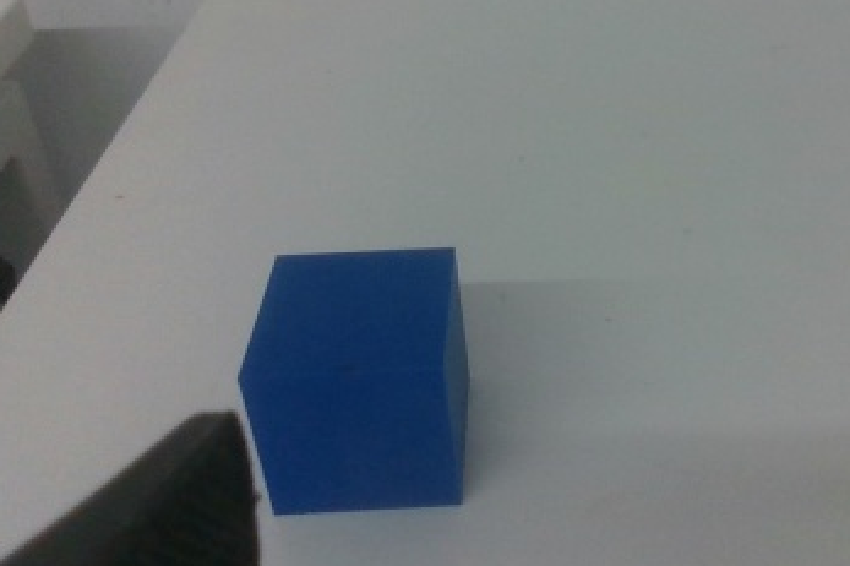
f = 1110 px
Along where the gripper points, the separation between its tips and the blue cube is 13 cm.
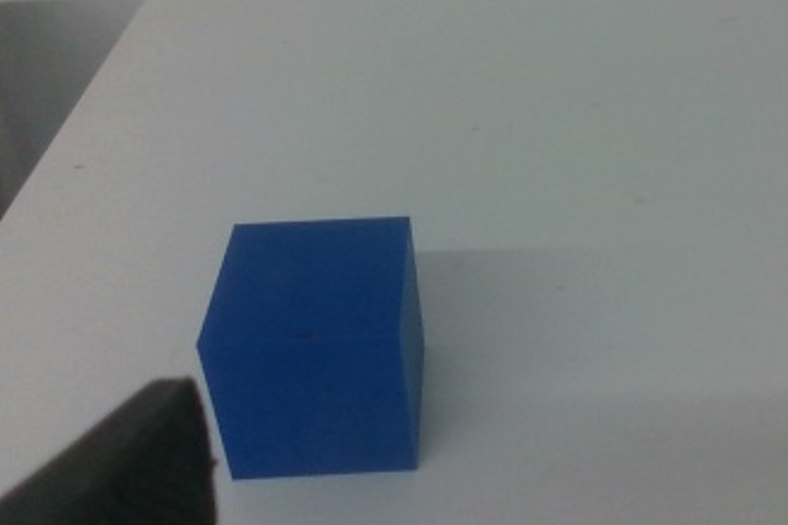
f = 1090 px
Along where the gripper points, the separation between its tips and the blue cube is 13 cm.
